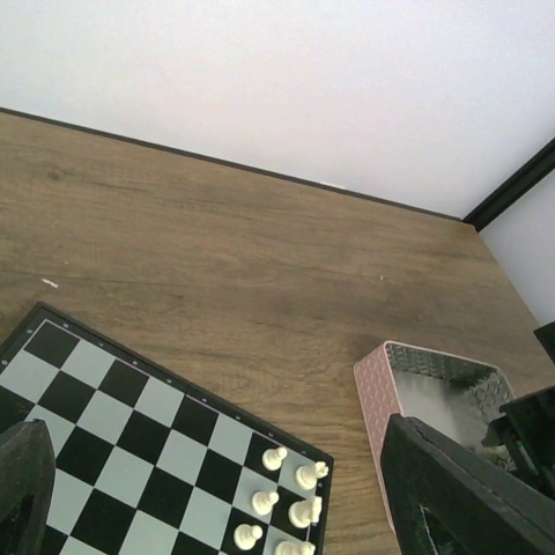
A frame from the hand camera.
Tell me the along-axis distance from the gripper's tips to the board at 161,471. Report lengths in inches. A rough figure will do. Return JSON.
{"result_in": 7}
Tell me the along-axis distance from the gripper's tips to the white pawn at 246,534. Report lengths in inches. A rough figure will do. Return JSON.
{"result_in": 5}
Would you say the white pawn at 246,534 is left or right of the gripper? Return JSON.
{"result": "right"}
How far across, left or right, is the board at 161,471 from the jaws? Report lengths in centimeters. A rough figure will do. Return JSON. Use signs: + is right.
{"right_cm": -4}
